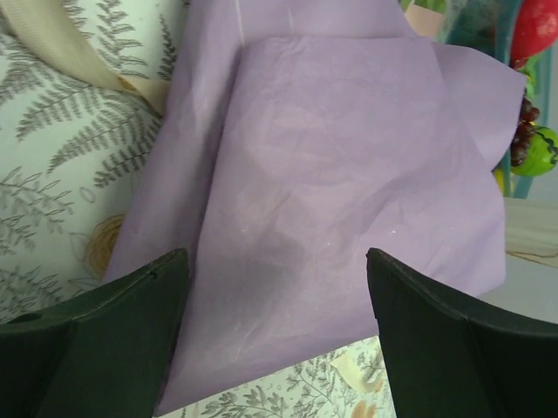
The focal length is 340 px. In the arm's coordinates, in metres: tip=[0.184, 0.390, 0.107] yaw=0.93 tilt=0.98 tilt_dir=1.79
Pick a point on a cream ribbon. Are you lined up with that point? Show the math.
Cream ribbon: at (41, 23)
Spot straight below the gripper: (245, 246)
Offset right in the image ~ -0.061 m
Offset up in the image ~ 0.100 m
Image right, in the arm's axes = (cos(yaw), sin(yaw)) = (cos(0.93), sin(0.93)) = (0.598, 0.802)
Image up, in the arm's axes = (-sin(yaw), cos(yaw)) = (-0.802, 0.598)
Move = offset right * image right + offset up * image up = -0.061 * (0.598, 0.802) + 0.100 * (-0.802, 0.598) = (-0.117, 0.011) m
Goal = tip + move = (0.184, 0.390) + (-0.117, 0.011) = (0.067, 0.401) m
Distance to move = sqrt((-0.117)**2 + 0.011**2) = 0.118 m
Lined up (within 0.02 m)? 0.118 >= 0.02, so no
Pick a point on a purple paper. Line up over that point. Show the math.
Purple paper: at (399, 182)
Spot straight below the gripper: (245, 246)
Offset right in the image ~ 0.097 m
Offset up in the image ~ 0.027 m
Image right, in the arm's axes = (cos(yaw), sin(yaw)) = (cos(0.93), sin(0.93)) = (0.598, 0.802)
Image up, in the arm's axes = (-sin(yaw), cos(yaw)) = (-0.802, 0.598)
Move = offset right * image right + offset up * image up = 0.097 * (0.598, 0.802) + 0.027 * (-0.802, 0.598) = (0.036, 0.094) m
Goal = tip + move = (0.184, 0.390) + (0.036, 0.094) = (0.220, 0.484) m
Distance to move = sqrt(0.036**2 + 0.094**2) = 0.101 m
Lined up already (within 0.02 m)? 0.101 >= 0.02, so no
